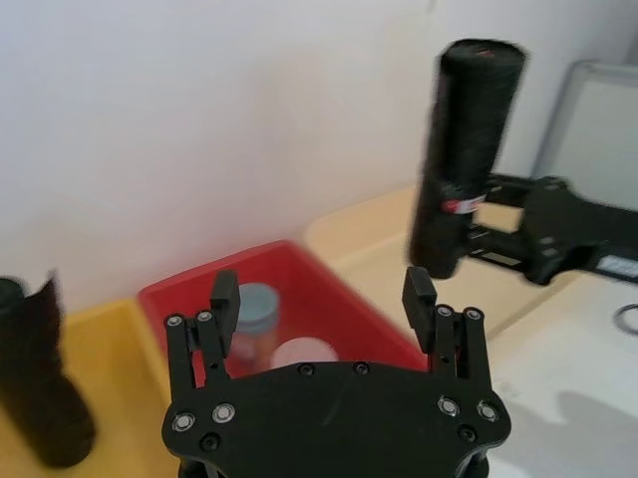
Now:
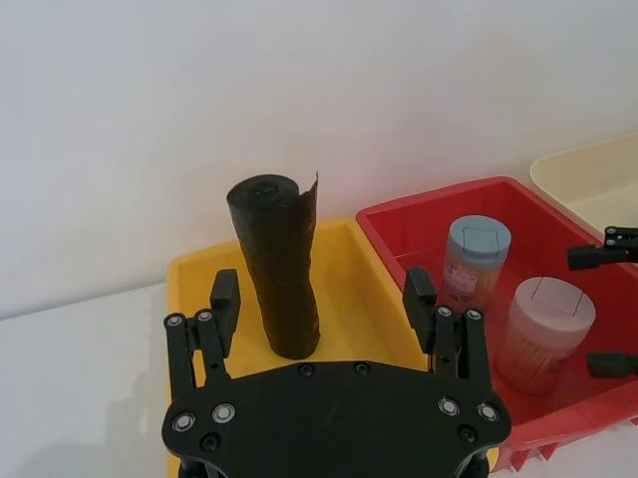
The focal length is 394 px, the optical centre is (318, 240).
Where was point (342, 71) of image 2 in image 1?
[83, 157]
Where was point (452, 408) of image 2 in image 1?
on the gripper
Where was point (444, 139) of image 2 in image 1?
[213, 214]
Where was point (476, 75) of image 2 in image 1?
[232, 156]
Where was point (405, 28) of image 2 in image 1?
[149, 117]
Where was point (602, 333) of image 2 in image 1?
hidden
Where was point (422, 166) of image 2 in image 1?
[195, 240]
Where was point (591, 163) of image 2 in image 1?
[348, 226]
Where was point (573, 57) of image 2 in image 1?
[318, 140]
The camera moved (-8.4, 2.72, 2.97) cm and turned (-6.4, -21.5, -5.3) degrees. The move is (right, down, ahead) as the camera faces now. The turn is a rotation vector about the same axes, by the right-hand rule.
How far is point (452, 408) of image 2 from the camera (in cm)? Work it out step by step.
Match in image 1: it moves with the camera, so can't triangulate
Estimated depth: about 10.5 cm
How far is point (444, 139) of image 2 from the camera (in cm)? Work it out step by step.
Match in image 1: (213, 214)
Lens distortion: small
Without the rotation = (213, 214) rotated by (6.4, 21.5, 5.3) degrees = (368, 167)
Disparity in x = 368 - 444 = -76 px
Pixels from centre = 368 - 318 = 50 px
Depth = (focal length * move right - pixels from centre * move ahead) / disparity = (394 * (-8.4) - 50 * 2.97) / (-76) = (-3309.6 - 148.5) / (-76) = -3458.1 / (-76) = 45.5 cm
